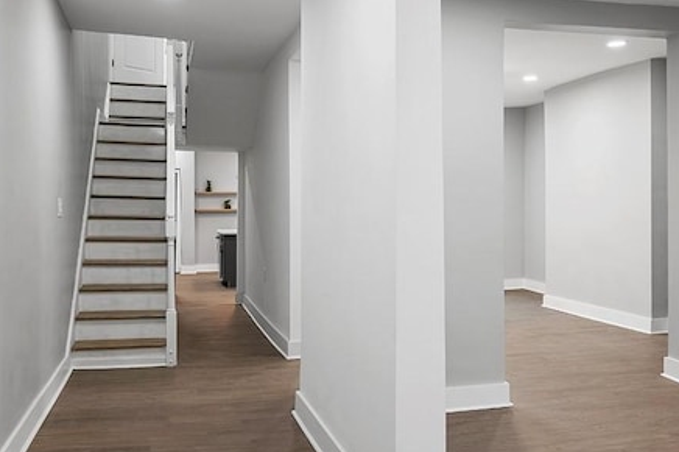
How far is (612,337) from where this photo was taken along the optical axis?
6288 mm

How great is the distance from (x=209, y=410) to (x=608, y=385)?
258 centimetres

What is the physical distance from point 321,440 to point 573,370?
2469 mm

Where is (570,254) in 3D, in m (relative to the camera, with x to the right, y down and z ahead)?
(2.62, 0.33, 7.81)

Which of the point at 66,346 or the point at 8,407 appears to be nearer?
the point at 8,407

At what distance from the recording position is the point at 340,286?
9.90 ft

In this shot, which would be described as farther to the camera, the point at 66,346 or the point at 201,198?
the point at 201,198

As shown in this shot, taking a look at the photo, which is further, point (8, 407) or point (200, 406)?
point (200, 406)

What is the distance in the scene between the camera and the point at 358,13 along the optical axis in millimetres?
2685

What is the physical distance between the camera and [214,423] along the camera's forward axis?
384 cm

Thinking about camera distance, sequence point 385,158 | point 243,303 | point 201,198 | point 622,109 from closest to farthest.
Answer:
point 385,158 → point 622,109 → point 243,303 → point 201,198

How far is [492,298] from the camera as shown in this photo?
13.6 feet

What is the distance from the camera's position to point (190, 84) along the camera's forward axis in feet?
23.0

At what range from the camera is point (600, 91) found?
23.6 feet

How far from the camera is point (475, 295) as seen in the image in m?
4.12

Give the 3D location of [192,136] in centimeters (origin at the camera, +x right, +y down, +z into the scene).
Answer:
(-157, -96, 744)

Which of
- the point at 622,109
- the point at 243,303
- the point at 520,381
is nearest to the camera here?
the point at 520,381

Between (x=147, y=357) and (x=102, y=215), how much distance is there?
61.4 inches

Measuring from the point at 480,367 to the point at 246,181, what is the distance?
4405 millimetres

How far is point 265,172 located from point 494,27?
9.82ft

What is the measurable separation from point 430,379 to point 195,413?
213 centimetres

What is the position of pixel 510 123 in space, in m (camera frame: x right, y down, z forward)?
(2.41, -1.44, 9.71)

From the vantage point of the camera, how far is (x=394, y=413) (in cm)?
229
